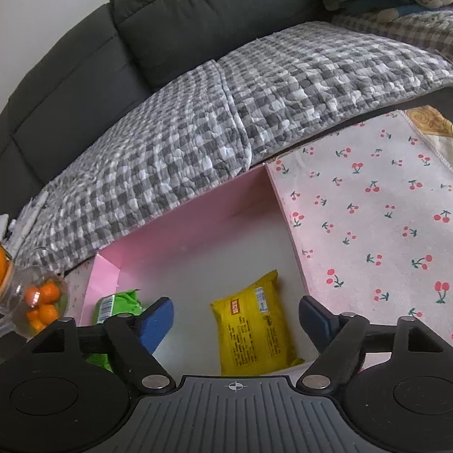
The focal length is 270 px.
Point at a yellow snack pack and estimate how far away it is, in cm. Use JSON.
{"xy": [258, 331], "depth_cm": 19.0}
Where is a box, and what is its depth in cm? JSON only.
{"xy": [199, 220], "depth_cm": 30.9}
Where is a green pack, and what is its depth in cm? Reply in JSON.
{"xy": [116, 304], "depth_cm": 25.6}
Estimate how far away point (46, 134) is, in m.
0.757
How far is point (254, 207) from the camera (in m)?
0.296
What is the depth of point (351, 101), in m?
0.279
